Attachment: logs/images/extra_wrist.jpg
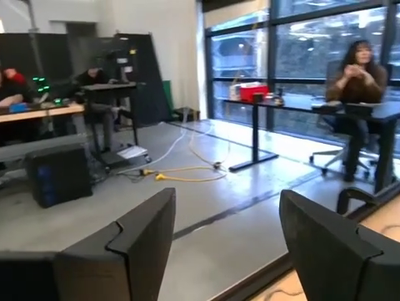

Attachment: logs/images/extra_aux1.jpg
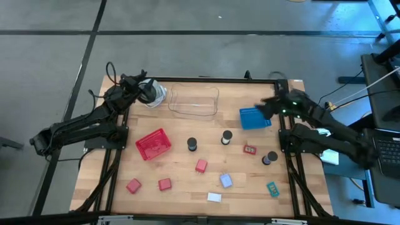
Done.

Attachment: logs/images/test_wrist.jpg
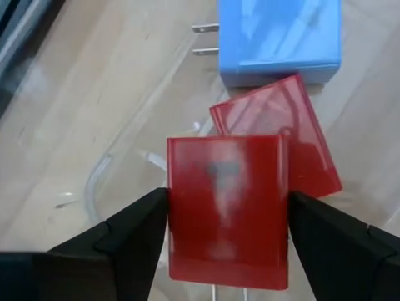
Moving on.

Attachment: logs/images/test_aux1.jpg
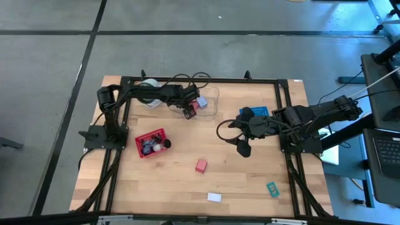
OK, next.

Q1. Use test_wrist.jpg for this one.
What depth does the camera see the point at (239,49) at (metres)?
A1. Its depth is about 0.13 m.

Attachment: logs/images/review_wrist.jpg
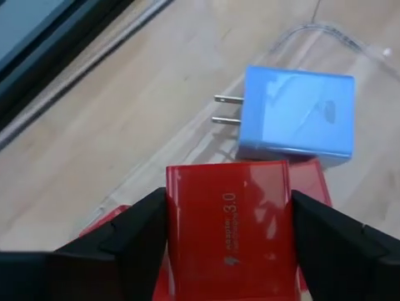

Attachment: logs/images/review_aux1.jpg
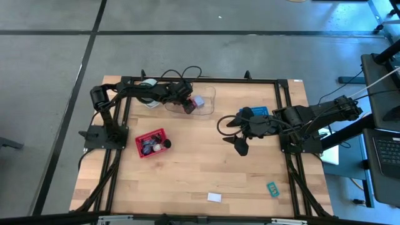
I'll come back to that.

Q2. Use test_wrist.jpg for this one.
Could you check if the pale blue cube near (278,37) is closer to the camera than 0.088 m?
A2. nope

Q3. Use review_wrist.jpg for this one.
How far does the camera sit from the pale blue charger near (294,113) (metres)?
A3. The depth is 0.14 m.

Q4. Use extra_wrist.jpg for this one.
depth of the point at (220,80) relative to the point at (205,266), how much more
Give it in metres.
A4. Close to 3.49 m.

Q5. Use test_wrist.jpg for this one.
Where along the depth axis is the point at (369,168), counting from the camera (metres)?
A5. Roughly 0.14 m.

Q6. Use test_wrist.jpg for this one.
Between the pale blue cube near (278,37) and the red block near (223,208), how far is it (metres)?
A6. My estimate is 0.08 m.

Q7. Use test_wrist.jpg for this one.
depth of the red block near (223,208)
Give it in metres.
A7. About 0.10 m from the camera.

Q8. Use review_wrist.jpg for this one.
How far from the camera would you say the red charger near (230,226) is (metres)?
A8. It's roughly 0.09 m from the lens.

